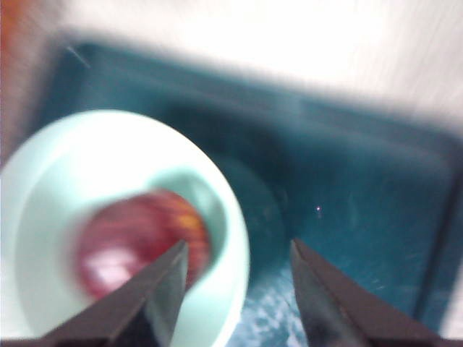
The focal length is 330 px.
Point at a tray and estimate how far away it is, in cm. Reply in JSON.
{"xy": [362, 203], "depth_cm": 17.9}
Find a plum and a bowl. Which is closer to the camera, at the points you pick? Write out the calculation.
Plum: at (138, 242), depth ~ 14.7 cm
Bowl: at (51, 188), depth ~ 17.2 cm
Depths: 14.7 < 17.2
Answer: plum
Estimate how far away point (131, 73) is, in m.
0.22
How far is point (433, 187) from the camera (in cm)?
17.1
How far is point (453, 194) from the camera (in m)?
0.17
